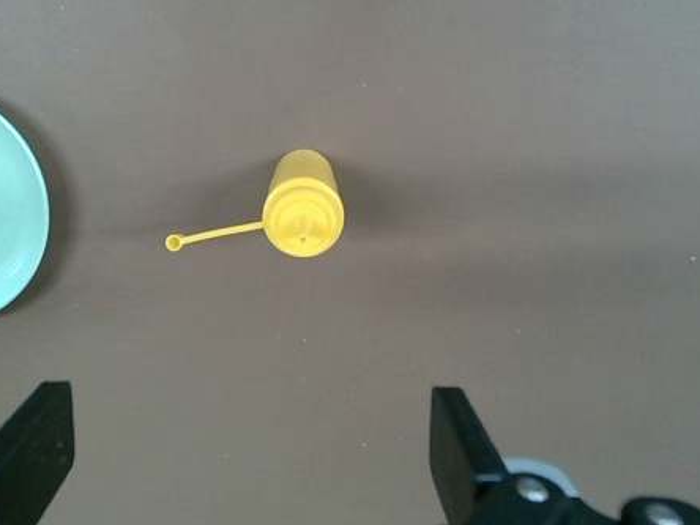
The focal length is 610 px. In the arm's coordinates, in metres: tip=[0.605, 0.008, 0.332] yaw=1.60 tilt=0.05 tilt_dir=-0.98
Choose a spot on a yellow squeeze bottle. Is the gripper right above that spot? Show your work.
Yellow squeeze bottle: pixel (301, 223)
Where the gripper would land: (287, 237)
Gap right in the image ≈ 0.008 m
Gap up in the image ≈ 0.009 m
Image right, in the arm's axes = (cos(yaw), sin(yaw)) = (cos(1.60), sin(1.60)) = (-0.029, 1.000)
Image up, in the arm's axes = (-sin(yaw), cos(yaw)) = (-1.000, -0.029)
Move = gap right × image right + gap up × image up = 0.008 × (-0.029, 1.000) + 0.009 × (-1.000, -0.029) = (-0.009, 0.008) m
Goal = tip + move = (0.605, 0.008) + (-0.009, 0.008) = (0.596, 0.016) m
Length of the move = √((-0.009)² + 0.008²) = 0.012 m
Lined up (within 0.02 m)? 0.012 < 0.02, so yes
